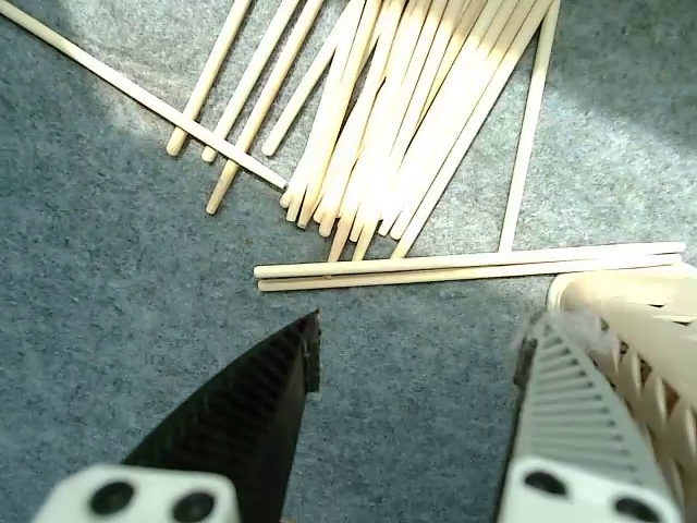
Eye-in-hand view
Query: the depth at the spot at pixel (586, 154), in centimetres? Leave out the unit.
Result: 23.5
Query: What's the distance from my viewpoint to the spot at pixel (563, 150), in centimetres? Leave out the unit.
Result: 23.6
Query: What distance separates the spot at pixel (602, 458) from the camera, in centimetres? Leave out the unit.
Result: 8.1
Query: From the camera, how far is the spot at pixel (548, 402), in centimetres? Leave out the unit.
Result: 9.6
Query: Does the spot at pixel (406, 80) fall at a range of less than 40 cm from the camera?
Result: Yes
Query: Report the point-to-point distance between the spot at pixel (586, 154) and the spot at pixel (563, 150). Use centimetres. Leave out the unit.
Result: 1.1
